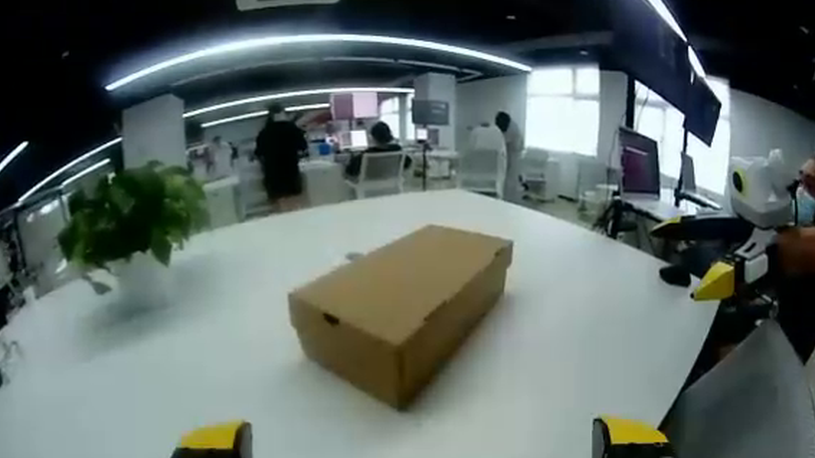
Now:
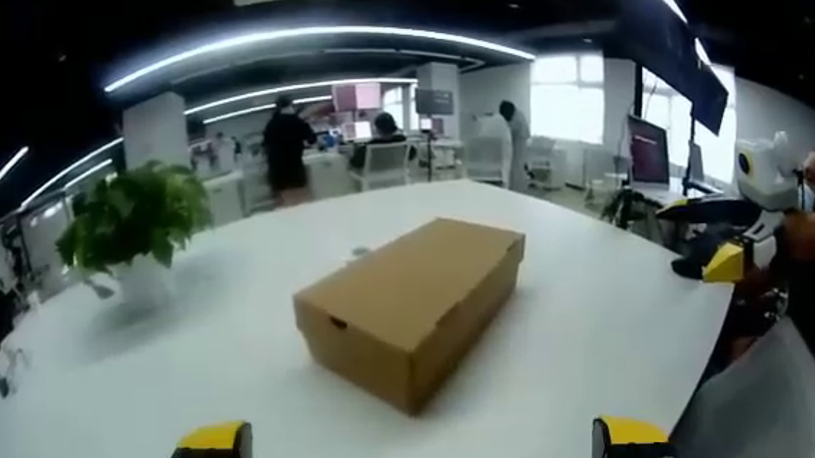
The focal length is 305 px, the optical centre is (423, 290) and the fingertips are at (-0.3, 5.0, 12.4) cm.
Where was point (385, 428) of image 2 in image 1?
[376, 424]
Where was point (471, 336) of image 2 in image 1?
[459, 336]
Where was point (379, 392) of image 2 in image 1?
[369, 388]
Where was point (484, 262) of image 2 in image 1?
[472, 266]
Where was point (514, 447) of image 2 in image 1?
[503, 443]
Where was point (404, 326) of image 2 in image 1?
[393, 322]
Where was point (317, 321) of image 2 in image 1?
[310, 319]
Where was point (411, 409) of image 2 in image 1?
[400, 405]
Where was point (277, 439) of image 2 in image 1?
[270, 434]
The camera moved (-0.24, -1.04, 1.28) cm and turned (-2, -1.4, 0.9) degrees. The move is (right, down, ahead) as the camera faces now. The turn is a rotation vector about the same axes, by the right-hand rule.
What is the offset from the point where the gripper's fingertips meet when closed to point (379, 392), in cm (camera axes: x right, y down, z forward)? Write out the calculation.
Same point in image 1: (369, 388)
Lens distortion: small
With the camera's turn undone = (369, 388) rotated by (2, 1.4, -0.9) degrees = (379, 377)
Disparity in y = 377 - 392 = -15 px
Pixels from centre = 377 - 290 = 87 px
Depth = (focal length · move down - pixels from centre · move ahead) / disparity = (305 · (-1.04) - 87 · 1.28) / (-15) = (-317.2 - 111.36) / (-15) = -428.56 / (-15) = 28.6 cm
Right of the camera ≈ -4.3 cm
Down from the camera ≈ 10.0 cm
Offset = (right, down, depth) - fingertips = (-4.3, 10.0, 28.6) - (-0.3, 5.0, 12.4) = (-4.0, 5.0, 16.2) cm
Between the fingers? no
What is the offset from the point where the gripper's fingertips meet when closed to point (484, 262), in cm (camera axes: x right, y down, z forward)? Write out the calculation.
Same point in image 1: (472, 266)
Lens distortion: small
With the camera's turn undone = (472, 266) rotated by (2, 1.4, -0.9) degrees = (479, 254)
Disparity in y = 254 - 262 = -8 px, too small to triangulate
Estimated depth ≈ 35.7 cm
Right of the camera ≈ 7.3 cm
Down from the camera ≈ -3.2 cm
Offset = (right, down, depth) - fingertips = (7.3, -3.2, 35.7) - (-0.3, 5.0, 12.4) = (7.6, -8.2, 23.3) cm
Between the fingers? no
